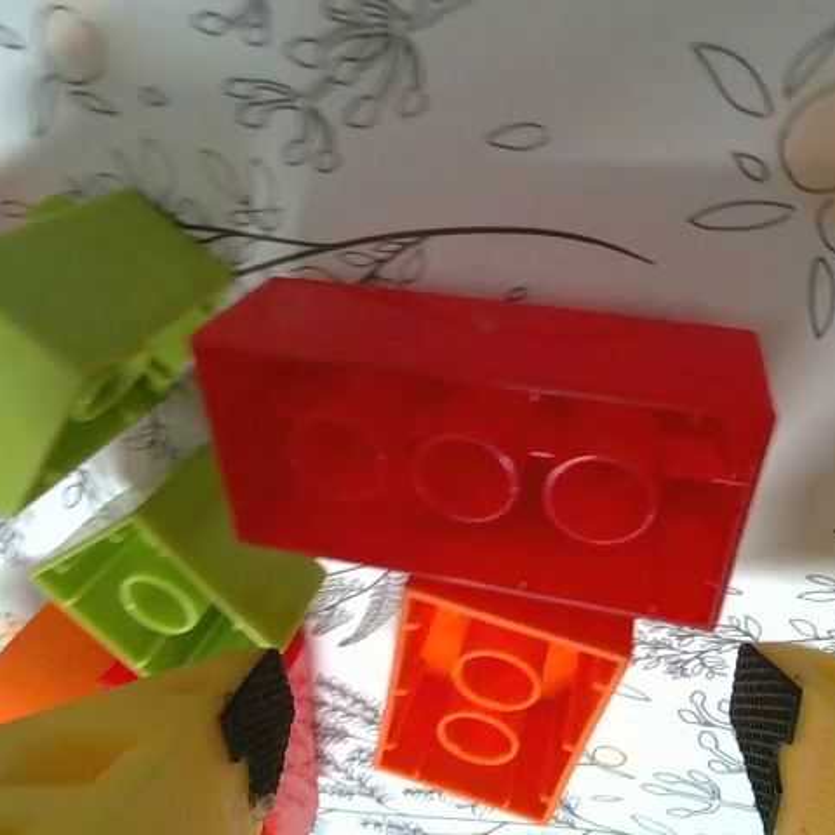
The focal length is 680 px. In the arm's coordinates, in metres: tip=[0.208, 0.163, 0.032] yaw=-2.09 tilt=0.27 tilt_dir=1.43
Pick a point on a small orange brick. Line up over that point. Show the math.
Small orange brick: pixel (498, 703)
Going straight down, the gripper lands at: (517, 659)
Error right in the image ≈ -0.003 m
Error up in the image ≈ -0.010 m
Image right, in the arm's axes = (cos(yaw), sin(yaw)) = (cos(-2.09), sin(-2.09)) = (-0.496, -0.868)
Image up, in the arm's axes = (-sin(yaw), cos(yaw)) = (0.868, -0.496)
Move = error right * image right + error up * image up = -0.003 * (-0.496, -0.868) + (-0.010) * (0.868, -0.496) = (-0.007, 0.008) m
Target = tip + move = (0.208, 0.163) + (-0.007, 0.008) = (0.201, 0.171) m
Distance to move = sqrt((-0.007)^2 + 0.008^2) = 0.011 m
Lined up already (within 0.02 m)? 0.011 < 0.02, so yes
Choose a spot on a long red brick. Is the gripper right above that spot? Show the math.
Long red brick: pixel (482, 451)
Going straight down, the gripper lands at: (517, 659)
Error right in the image ≈ -0.004 m
Error up in the image ≈ 0.035 m
Image right, in the arm's axes = (cos(yaw), sin(yaw)) = (cos(-2.09), sin(-2.09)) = (-0.496, -0.868)
Image up, in the arm's axes = (-sin(yaw), cos(yaw)) = (0.868, -0.496)
Move = error right * image right + error up * image up = -0.004 * (-0.496, -0.868) + 0.035 * (0.868, -0.496) = (0.032, -0.014) m
Target = tip + move = (0.208, 0.163) + (0.032, -0.014) = (0.240, 0.149) m
Distance to move = sqrt(0.032^2 + (-0.014)^2) = 0.035 m
Lined up (within 0.02 m)? 0.035 >= 0.02, so no
